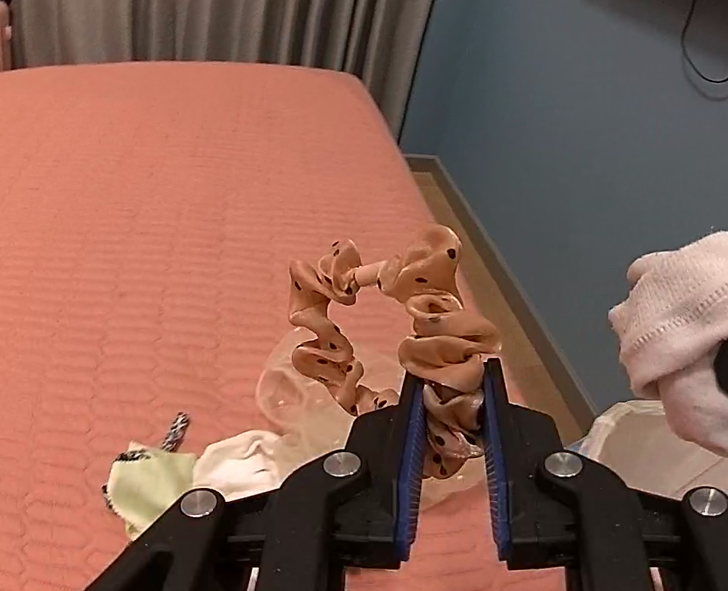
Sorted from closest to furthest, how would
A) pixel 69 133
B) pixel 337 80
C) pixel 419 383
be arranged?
pixel 419 383, pixel 69 133, pixel 337 80

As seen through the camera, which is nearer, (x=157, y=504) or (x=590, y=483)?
(x=590, y=483)

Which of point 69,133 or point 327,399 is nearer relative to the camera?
point 327,399

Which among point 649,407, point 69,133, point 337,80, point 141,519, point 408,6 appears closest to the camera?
point 141,519

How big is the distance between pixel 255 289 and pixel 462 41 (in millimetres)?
1385

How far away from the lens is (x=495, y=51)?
1.308 meters

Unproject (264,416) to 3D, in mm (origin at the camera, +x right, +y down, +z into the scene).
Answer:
(-91, 108, 408)

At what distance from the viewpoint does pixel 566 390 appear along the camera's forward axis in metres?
1.064

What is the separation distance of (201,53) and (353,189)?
1048 millimetres

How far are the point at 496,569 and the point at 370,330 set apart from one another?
272 millimetres

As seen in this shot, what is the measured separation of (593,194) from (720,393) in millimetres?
942

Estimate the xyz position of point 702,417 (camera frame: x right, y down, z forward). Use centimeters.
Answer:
(12.8, 5.2, 14.5)

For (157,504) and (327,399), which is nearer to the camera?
(157,504)

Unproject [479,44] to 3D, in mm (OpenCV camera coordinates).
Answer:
(367, -850, 1406)

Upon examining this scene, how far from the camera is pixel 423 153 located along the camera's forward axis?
179.4cm

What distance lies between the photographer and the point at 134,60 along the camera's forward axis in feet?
4.298

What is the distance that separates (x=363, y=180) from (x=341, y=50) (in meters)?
0.948

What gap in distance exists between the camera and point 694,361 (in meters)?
0.143

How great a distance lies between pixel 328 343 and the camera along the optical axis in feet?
0.495

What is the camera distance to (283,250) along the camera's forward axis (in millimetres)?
583

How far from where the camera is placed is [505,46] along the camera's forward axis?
1.254 metres

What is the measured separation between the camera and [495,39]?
1.302 m

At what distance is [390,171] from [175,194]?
1.180 ft
